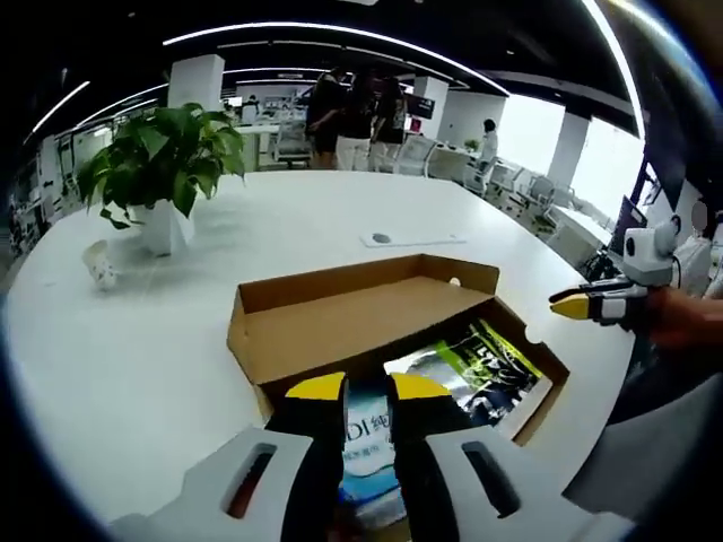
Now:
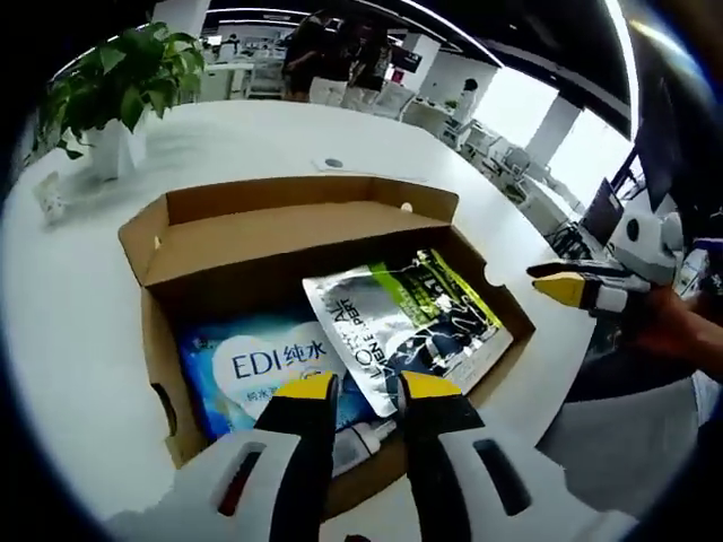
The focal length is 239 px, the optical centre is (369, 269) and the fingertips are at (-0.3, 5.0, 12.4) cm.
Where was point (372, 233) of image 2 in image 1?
[434, 320]
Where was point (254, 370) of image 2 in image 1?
[348, 438]
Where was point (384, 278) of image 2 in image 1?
[446, 354]
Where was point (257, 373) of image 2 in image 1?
[350, 439]
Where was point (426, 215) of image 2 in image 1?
[472, 288]
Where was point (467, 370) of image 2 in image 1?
[514, 417]
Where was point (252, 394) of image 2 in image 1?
[348, 456]
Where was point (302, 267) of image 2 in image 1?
[381, 353]
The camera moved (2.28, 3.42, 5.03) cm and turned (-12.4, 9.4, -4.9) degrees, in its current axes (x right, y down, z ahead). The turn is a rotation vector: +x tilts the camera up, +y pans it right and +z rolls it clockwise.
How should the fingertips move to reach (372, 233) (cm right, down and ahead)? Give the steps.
Match in image 1: (434, 320)
Lens distortion: too large to triangulate
Estimated depth ≈ 20.4 cm
Right of the camera = (x - centre x) × depth / focal length = (372 - 369) × 20.4 / 239 = 0.3 cm
Down from the camera = (y - centre y) × depth / focal length = (233 - 269) × 20.4 / 239 = -3.1 cm
From the fingertips = (right, down, depth) - fingertips = (0.3, -3.1, 20.4) - (-0.3, 5.0, 12.4) = (0.6, -8.1, 8.0) cm
Between the fingers? no
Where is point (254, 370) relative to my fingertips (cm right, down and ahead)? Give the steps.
Match in image 1: (348, 438)
Lens distortion: too large to triangulate
Estimated depth ≈ 15.1 cm
Right of the camera ≈ -8.5 cm
Down from the camera ≈ 7.6 cm
From the fingertips = (right, down, depth) - fingertips = (-8.5, 7.6, 15.1) - (-0.3, 5.0, 12.4) = (-8.2, 2.6, 2.7) cm
Between the fingers? no
